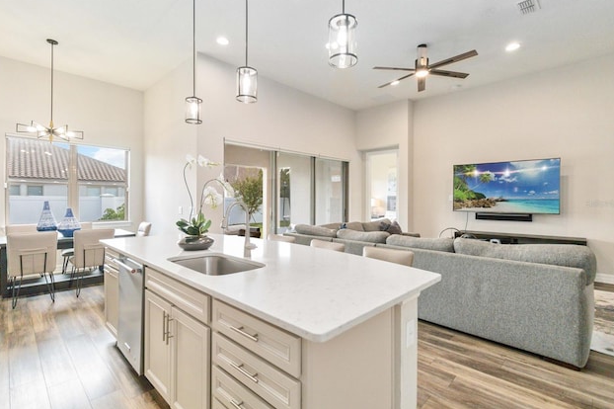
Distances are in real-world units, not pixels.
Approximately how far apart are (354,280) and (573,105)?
566cm

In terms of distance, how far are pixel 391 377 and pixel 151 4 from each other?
4.21 meters

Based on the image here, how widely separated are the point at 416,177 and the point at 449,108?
1.57 metres

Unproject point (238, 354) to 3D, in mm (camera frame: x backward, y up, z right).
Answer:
(-1202, -617, -284)

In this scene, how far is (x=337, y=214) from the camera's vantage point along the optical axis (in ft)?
23.2

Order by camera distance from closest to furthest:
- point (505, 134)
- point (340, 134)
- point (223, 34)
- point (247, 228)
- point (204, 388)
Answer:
point (204, 388)
point (247, 228)
point (223, 34)
point (505, 134)
point (340, 134)

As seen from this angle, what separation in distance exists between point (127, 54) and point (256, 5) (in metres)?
2.45

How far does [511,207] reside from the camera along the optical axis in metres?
5.26

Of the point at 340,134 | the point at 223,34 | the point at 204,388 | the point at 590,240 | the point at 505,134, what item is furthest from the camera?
the point at 340,134

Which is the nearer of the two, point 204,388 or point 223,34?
point 204,388

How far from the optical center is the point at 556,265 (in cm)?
230

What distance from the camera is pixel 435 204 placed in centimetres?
625

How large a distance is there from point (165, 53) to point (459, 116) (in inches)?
218

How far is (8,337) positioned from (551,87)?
7.99 m

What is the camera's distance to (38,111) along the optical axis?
4737 millimetres

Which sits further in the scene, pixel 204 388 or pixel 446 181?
pixel 446 181

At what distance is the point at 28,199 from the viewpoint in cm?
479

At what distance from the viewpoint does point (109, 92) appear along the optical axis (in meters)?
5.48

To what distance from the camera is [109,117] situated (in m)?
5.48

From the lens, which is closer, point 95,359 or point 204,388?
point 204,388

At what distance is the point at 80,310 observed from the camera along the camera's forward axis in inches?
134

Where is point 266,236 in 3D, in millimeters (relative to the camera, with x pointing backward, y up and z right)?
(-5750, -635, -811)

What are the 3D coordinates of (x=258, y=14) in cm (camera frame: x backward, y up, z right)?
(-347, 227, -58)
